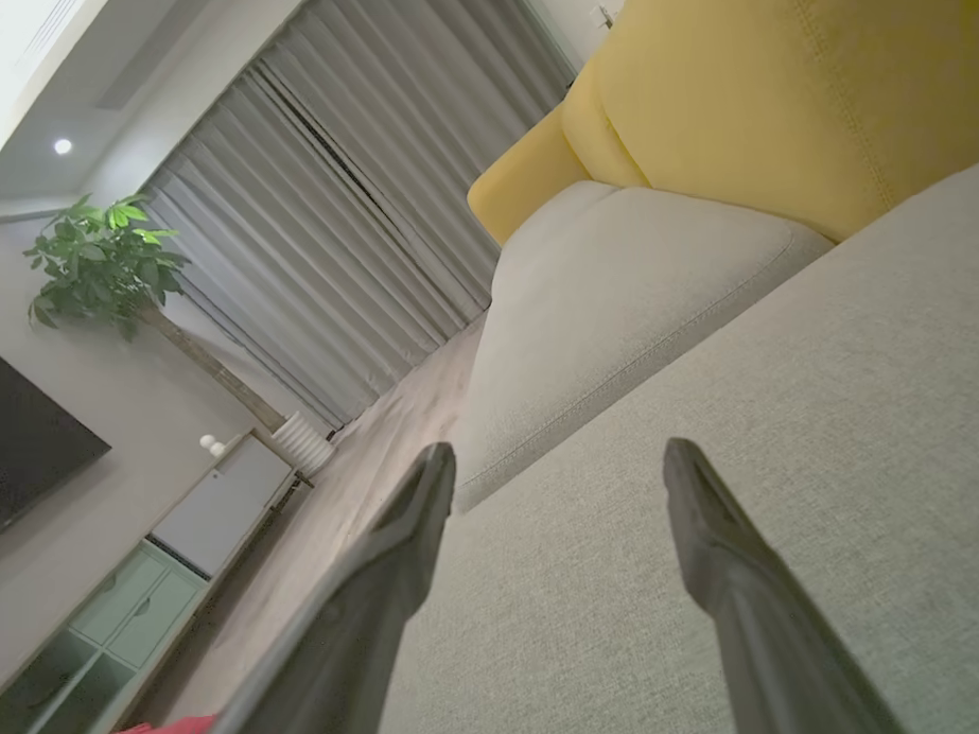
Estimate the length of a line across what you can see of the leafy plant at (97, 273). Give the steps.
Physical size ≈ 76.1 cm
Opposite edges: (40, 322), (154, 226)
Size in pixels = √((154 - 40)² + (322 - 226)²) = 149 px
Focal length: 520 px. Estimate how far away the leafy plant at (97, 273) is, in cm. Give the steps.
Distance from the camera = focal length · physical size / size in pixels = 520 · 76.1 / 149 = 265.6 cm
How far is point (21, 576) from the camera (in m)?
1.91
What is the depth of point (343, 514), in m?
2.21
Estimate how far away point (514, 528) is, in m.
0.39
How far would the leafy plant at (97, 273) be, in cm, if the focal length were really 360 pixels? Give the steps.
Distance from the camera = focal length · physical size / size in pixels = 360 · 76.1 / 149 = 183.9 cm
